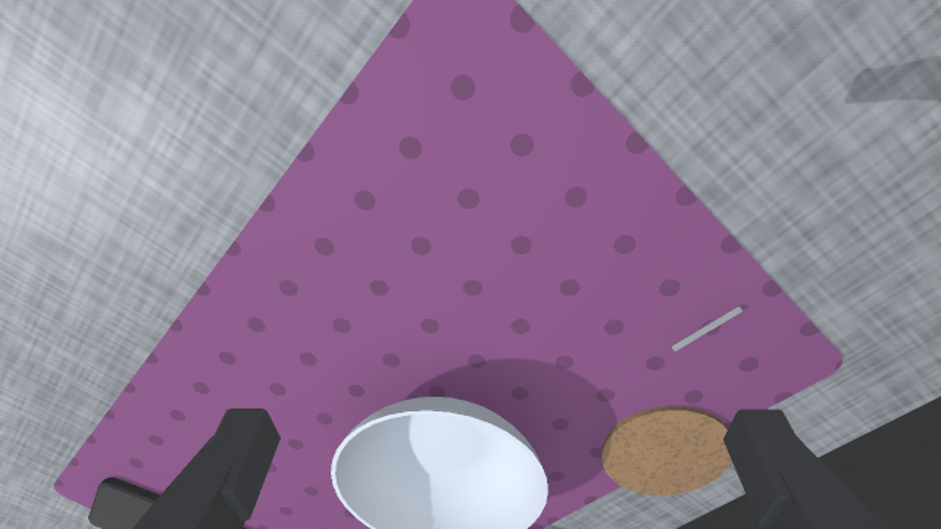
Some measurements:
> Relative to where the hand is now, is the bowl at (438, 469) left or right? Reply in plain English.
The bowl at (438, 469) is positioned to the gripper's left.
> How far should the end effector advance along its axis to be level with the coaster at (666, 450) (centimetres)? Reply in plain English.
The remaining forward travel before the fingers are even with the coaster at (666, 450) is 12.7 centimetres.
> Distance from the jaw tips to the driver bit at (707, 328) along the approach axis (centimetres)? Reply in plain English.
Counting only the direction the gripper points, the driver bit at (707, 328) is ahead of the jaw tips by 14.3 centimetres.
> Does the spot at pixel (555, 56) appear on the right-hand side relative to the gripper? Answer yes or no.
yes
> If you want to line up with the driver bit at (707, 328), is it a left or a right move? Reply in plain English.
Measured against the claw, the driver bit at (707, 328) lies right.
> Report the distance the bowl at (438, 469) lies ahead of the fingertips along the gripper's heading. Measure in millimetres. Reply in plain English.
The bowl at (438, 469) lies ahead of the gripper tips, along the gripper axis, by 128 millimetres.
